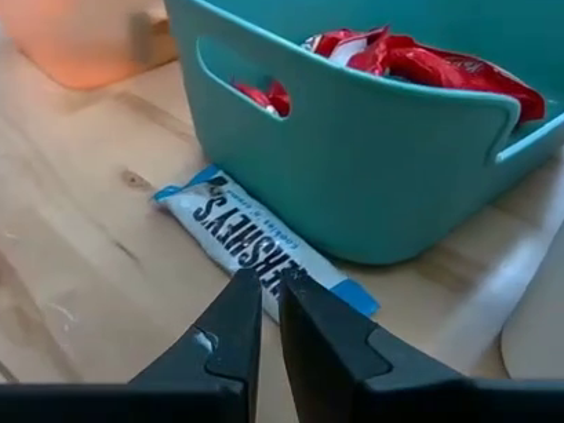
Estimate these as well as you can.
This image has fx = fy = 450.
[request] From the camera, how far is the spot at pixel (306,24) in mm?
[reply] That's 242 millimetres.
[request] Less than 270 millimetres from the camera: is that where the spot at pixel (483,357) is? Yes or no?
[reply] Yes.
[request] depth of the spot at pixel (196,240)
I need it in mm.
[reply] It's roughly 172 millimetres from the lens.
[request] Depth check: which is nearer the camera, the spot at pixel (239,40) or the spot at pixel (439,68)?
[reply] The spot at pixel (239,40) is closer to the camera.
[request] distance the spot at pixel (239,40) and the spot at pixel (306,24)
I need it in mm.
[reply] I get 124 millimetres.
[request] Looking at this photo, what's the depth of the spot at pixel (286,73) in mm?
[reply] The camera is 123 millimetres from the spot at pixel (286,73).
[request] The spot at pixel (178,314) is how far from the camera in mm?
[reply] The spot at pixel (178,314) sits about 148 millimetres away.
